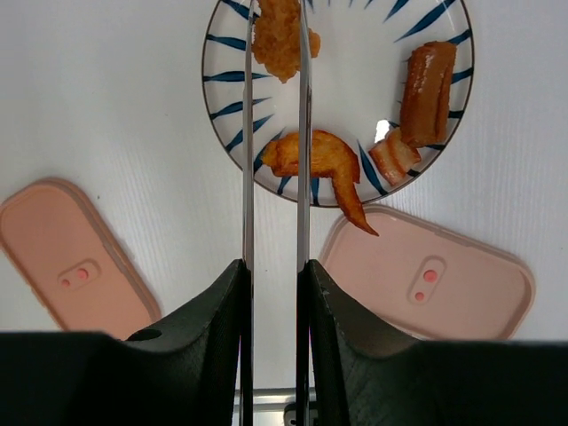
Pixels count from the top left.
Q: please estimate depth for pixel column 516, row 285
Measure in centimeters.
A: The z-distance from the camera to pixel column 516, row 285 is 30.3 centimeters.
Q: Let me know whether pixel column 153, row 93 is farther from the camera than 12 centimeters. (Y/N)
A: Y
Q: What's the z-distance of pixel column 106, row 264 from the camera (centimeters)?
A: The distance between the lens and pixel column 106, row 264 is 32.4 centimeters.
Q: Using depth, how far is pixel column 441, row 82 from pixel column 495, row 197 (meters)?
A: The segment joining pixel column 441, row 82 and pixel column 495, row 197 has a length of 0.110 meters.
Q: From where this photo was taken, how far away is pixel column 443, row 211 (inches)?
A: Measured from the camera, pixel column 443, row 211 is 11.6 inches away.
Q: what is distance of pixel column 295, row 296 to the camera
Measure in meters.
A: The camera is separated from pixel column 295, row 296 by 0.325 meters.
